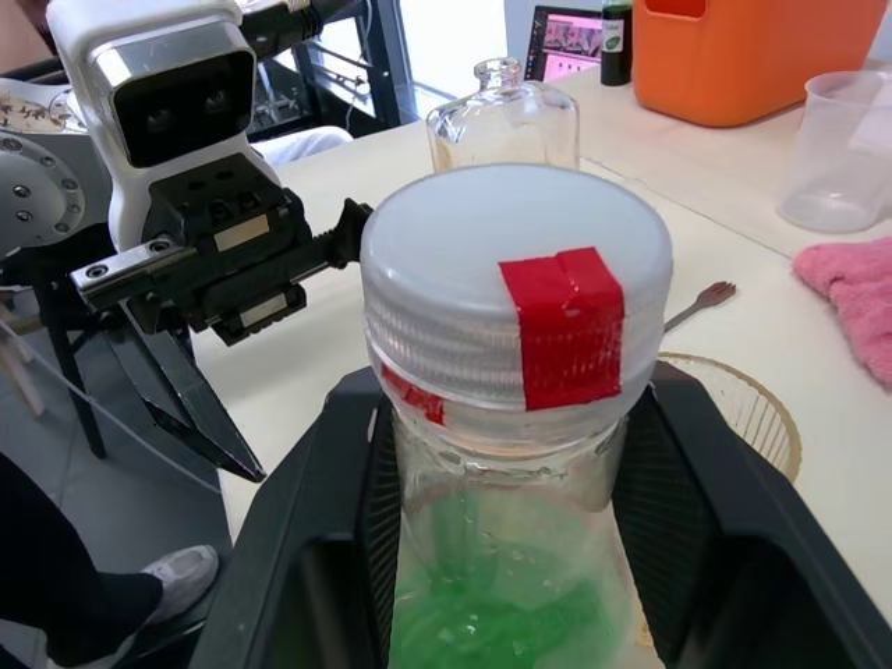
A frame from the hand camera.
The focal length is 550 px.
Question: In the real world, how wide is the cap at 516,300 (mm)? Just the number.
Answer: 34

